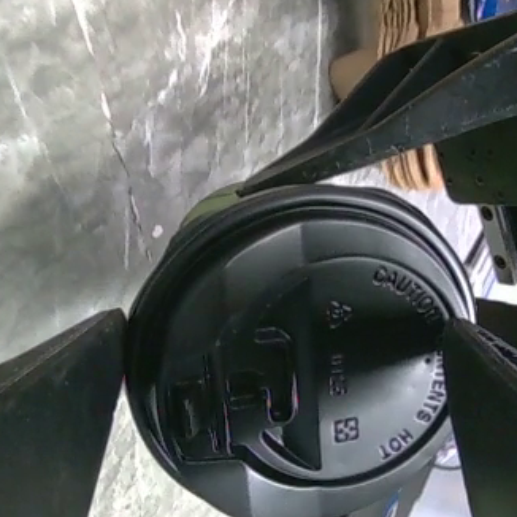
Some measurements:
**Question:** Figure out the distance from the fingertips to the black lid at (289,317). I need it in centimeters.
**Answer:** Approximately 1.0 cm.

